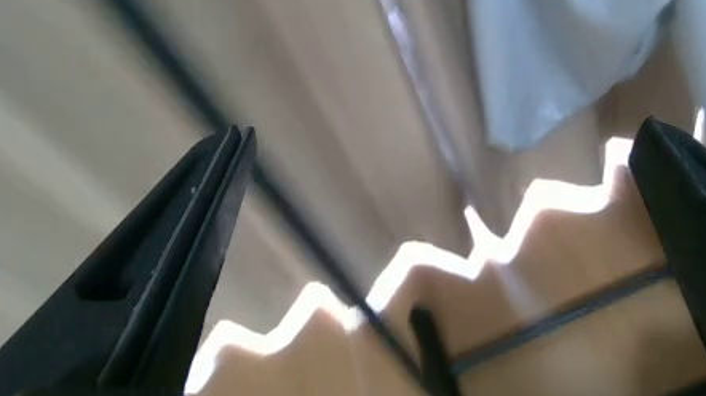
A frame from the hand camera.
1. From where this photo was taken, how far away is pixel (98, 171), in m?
About 0.578 metres from the camera.
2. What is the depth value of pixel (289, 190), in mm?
Maybe 667 millimetres.
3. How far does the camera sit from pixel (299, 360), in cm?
Around 89.1 centimetres.
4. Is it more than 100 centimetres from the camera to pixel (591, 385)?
Nope.
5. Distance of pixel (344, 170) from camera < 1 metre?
Yep.
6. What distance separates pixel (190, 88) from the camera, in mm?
It's roughly 524 millimetres from the lens.
